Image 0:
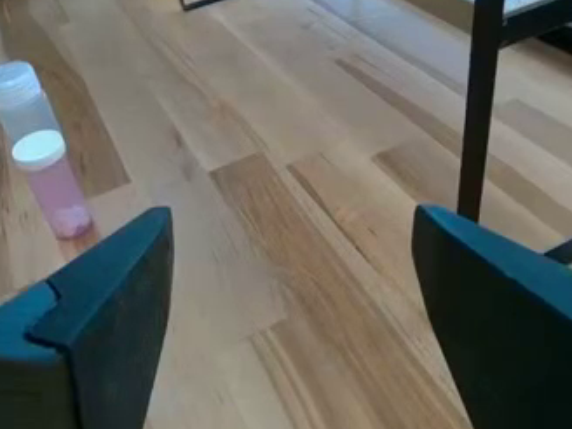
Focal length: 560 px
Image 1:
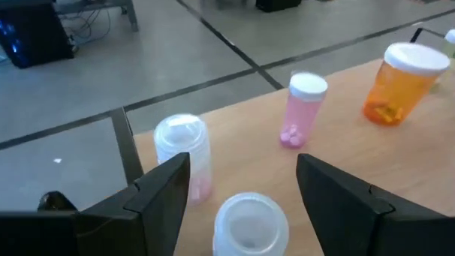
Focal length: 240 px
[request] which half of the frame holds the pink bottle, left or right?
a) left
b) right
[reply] b
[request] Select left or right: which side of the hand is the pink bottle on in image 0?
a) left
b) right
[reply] a
